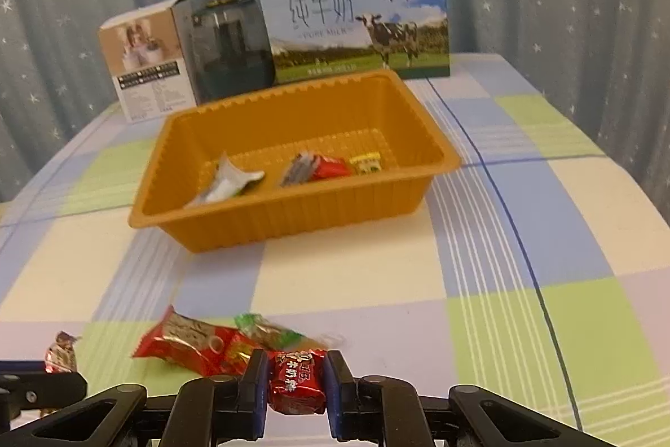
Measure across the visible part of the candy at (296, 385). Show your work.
True size ≈ 2.0 cm
Edges: (296, 351), (297, 414)
Apparent size = √((297 - 296)² + (414 - 351)²) = 63 px
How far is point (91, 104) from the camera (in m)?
0.90
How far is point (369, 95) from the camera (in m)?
0.45
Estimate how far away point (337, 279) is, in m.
0.32
